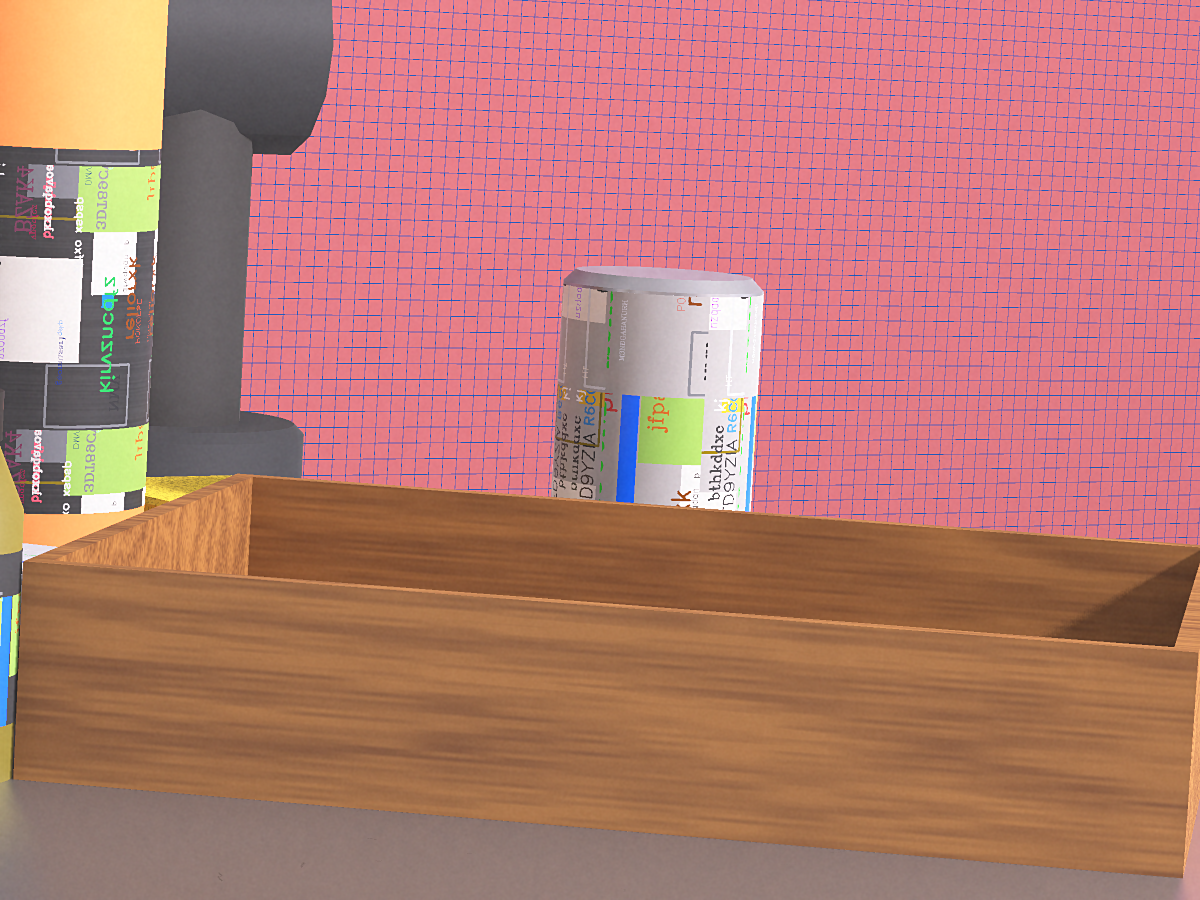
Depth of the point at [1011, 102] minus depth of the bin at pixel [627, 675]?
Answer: Just about 3.51 m.
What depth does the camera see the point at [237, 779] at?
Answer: Somewhere near 1.25 m.
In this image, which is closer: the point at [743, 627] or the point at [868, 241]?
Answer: Closer: the point at [743, 627]
